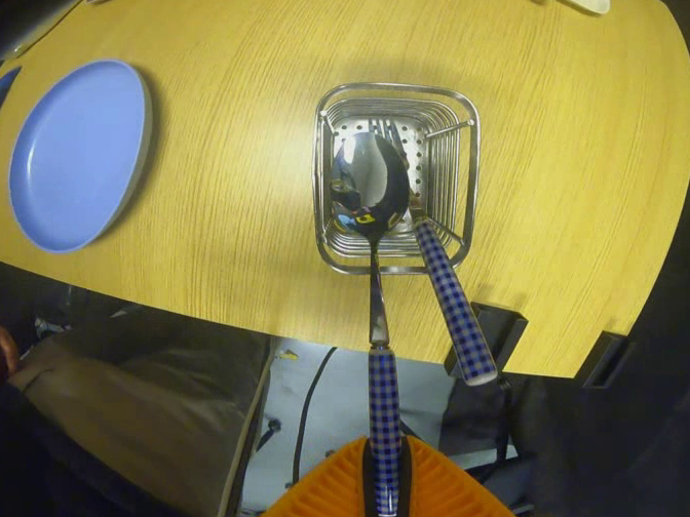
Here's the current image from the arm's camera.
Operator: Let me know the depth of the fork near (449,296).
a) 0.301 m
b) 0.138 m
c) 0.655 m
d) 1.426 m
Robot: b
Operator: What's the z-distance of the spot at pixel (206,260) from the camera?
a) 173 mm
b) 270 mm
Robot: b
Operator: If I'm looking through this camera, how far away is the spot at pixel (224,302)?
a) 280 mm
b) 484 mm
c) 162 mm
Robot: a
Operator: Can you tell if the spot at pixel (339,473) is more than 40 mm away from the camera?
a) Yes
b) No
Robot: a
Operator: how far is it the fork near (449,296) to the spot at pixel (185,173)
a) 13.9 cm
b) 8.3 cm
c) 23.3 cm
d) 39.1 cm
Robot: c
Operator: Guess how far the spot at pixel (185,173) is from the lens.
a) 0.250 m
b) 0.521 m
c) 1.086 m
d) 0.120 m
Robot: a
